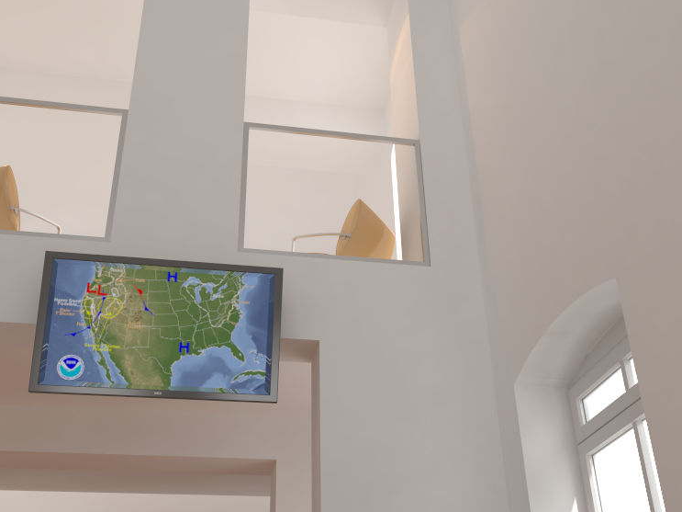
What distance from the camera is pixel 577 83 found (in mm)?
4292

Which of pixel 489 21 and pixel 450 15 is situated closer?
pixel 489 21

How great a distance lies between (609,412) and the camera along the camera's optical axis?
4.32 meters

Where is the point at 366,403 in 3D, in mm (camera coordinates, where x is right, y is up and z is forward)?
(156, -893, 4917)

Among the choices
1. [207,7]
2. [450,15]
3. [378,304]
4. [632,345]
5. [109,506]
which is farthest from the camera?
[109,506]

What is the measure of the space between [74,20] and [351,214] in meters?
4.11

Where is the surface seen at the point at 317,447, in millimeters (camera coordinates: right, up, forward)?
(-143, -1145, 4845)

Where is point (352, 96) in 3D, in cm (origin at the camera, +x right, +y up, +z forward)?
(13, 175, 903)

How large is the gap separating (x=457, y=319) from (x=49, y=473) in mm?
5476

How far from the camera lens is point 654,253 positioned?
11.2ft

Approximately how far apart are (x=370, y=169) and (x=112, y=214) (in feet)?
5.98

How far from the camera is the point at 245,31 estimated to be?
250 inches

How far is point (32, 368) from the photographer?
180 inches

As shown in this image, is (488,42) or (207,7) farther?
(207,7)

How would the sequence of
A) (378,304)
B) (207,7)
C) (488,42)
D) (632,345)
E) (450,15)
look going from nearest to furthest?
(632,345)
(378,304)
(488,42)
(207,7)
(450,15)

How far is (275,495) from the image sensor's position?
22.9 ft

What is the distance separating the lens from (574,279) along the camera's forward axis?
414 centimetres

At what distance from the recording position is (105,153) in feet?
18.2

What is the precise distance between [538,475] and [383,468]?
2.91 ft

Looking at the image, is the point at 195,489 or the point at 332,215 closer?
the point at 332,215

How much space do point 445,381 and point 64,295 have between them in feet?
7.71

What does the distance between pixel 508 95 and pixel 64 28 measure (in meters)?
4.90

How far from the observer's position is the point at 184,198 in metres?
5.45
